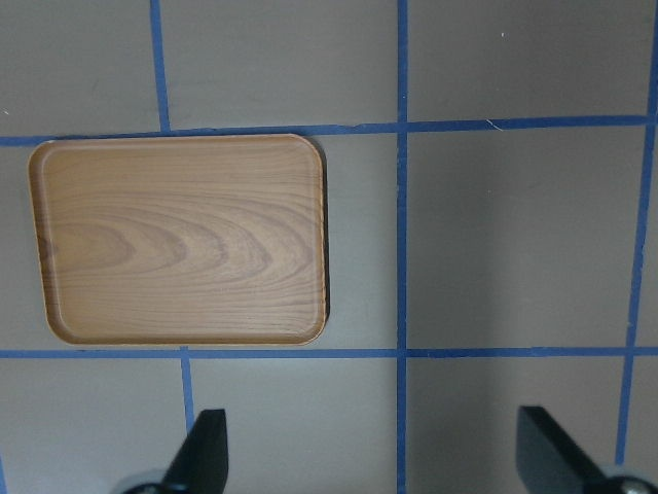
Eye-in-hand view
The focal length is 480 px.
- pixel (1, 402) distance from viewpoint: 22.1 inches
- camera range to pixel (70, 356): 21.4 inches
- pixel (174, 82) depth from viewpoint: 19.0 inches
